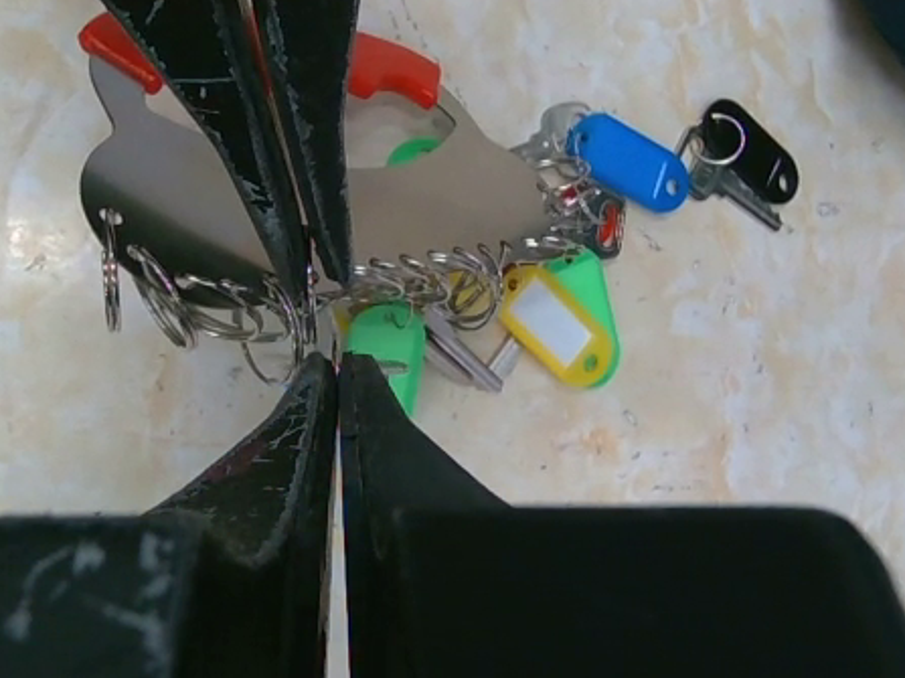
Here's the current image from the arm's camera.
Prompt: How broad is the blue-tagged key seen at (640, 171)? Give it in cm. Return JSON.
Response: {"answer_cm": 2.0}

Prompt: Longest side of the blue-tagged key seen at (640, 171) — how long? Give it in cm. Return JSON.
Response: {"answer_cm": 4.6}

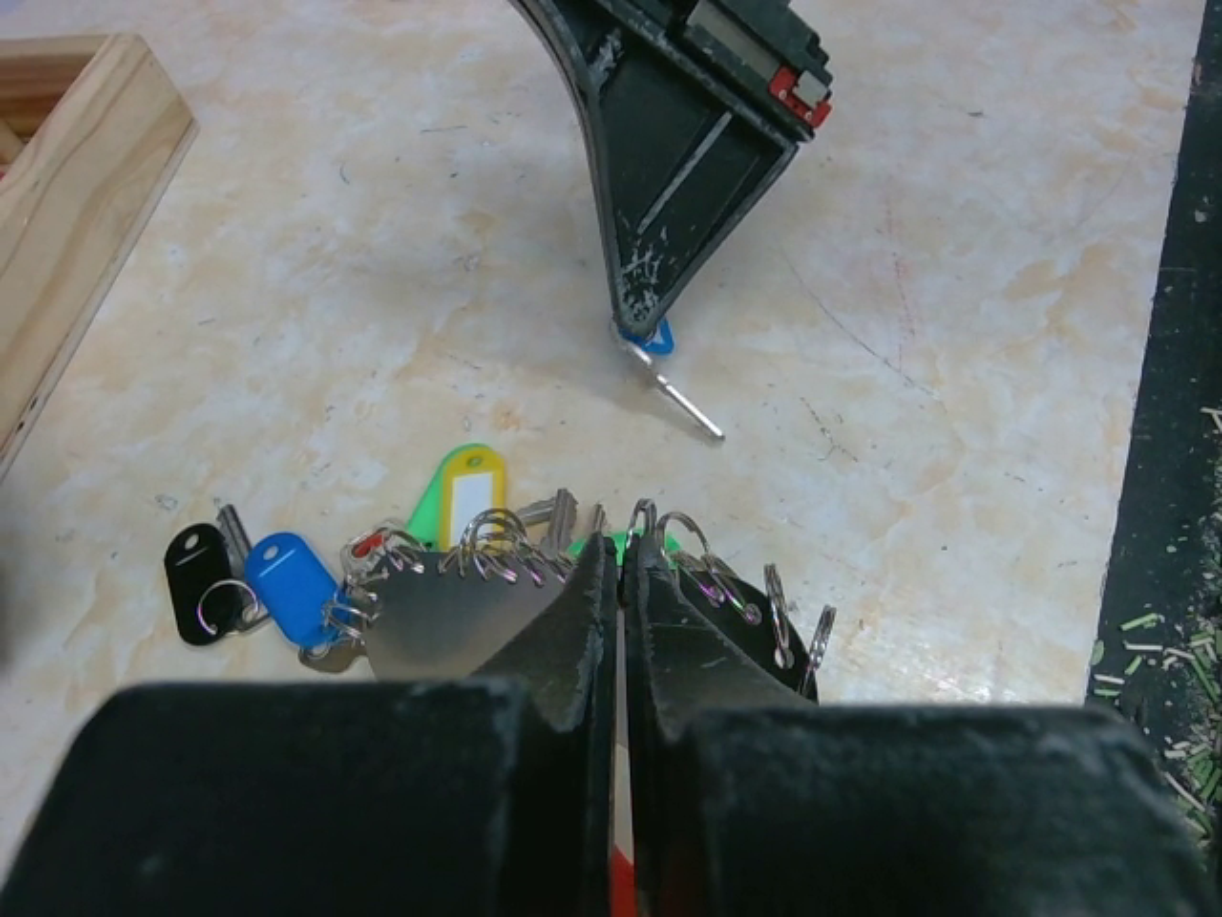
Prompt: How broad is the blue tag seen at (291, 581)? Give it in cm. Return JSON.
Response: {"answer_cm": 2.2}

